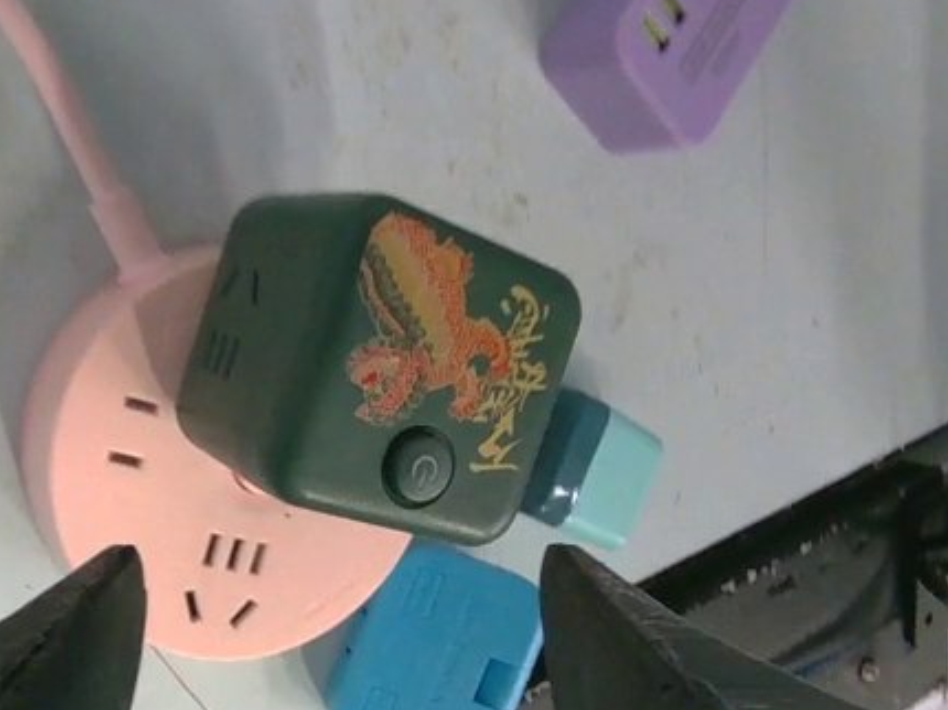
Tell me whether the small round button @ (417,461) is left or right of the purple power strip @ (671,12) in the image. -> left
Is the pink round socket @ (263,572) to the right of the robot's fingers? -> nope
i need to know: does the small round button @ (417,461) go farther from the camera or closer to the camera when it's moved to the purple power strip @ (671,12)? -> farther
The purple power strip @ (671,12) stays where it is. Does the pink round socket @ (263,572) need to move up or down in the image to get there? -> up
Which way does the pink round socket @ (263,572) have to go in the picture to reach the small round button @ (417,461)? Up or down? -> up
